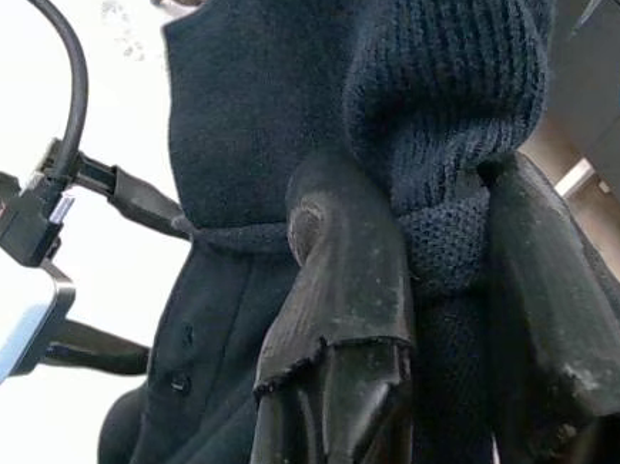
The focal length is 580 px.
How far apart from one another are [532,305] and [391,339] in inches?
0.61

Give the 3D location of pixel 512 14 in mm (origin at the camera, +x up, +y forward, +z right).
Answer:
(26, 67, 24)

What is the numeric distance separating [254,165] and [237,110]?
13 millimetres

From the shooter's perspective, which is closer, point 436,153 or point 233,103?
point 436,153

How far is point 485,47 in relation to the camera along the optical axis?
6.8cm

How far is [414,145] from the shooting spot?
77 mm

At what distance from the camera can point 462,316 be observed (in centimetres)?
7.1

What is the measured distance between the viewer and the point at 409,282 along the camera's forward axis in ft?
0.236

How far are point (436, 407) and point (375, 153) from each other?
0.036m

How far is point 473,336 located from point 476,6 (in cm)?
4.0

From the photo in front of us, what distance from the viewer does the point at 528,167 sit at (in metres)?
0.078

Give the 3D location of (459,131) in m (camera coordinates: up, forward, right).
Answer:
(0.013, 0.075, 0.020)

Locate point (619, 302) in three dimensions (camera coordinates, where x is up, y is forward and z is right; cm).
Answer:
(-0.8, 6.1, 3.4)

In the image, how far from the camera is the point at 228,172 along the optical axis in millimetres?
139

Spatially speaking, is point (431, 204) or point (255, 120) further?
point (255, 120)

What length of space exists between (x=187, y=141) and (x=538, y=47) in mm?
89

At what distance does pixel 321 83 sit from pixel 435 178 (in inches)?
1.60

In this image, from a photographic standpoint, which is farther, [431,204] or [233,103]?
[233,103]

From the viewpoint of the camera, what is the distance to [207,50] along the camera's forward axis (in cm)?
13.1

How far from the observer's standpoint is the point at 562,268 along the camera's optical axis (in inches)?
2.42

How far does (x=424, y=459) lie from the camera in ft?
0.238
